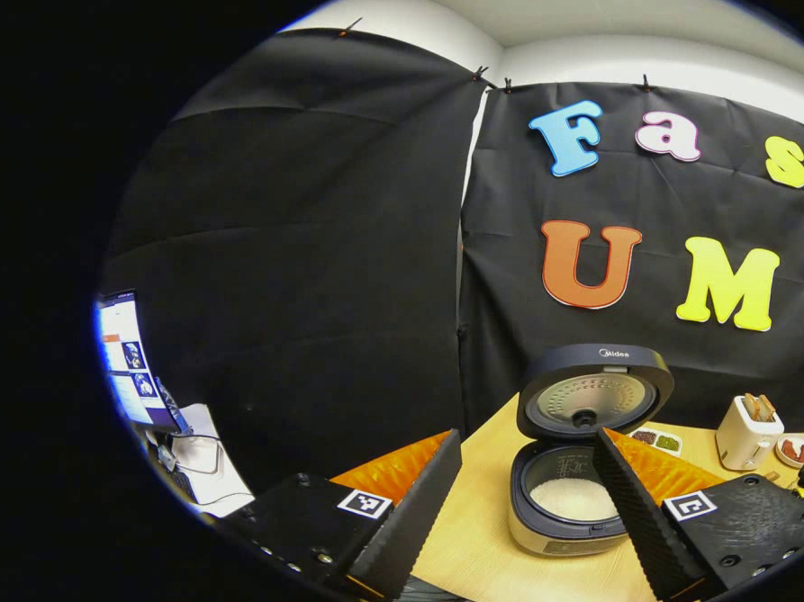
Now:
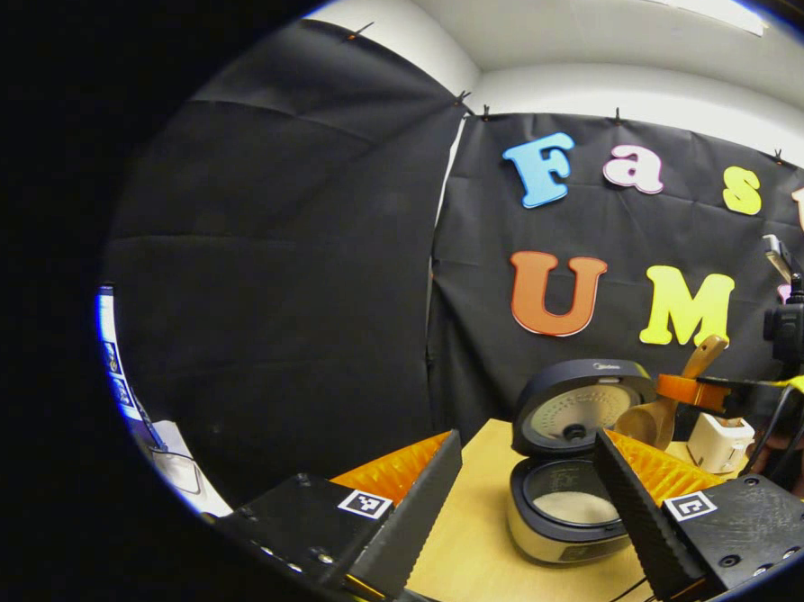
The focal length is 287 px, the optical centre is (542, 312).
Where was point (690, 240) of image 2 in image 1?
[731, 211]
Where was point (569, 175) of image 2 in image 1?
[599, 142]
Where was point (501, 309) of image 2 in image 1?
[532, 280]
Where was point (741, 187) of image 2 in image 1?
[784, 158]
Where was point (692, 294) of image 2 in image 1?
[734, 269]
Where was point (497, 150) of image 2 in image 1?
[523, 120]
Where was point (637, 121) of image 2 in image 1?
[668, 87]
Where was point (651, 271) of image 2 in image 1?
[690, 242]
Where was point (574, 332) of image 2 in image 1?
[607, 305]
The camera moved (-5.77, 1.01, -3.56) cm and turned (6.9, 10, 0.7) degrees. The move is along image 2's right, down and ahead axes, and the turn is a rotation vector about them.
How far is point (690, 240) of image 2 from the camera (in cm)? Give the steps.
In image 1: (731, 211)
Lens distortion: too large to triangulate
Depth by eye ≈ 88.0 cm
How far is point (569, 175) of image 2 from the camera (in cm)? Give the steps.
In image 1: (599, 142)
Lens distortion: too large to triangulate
Depth by eye ≈ 91.9 cm
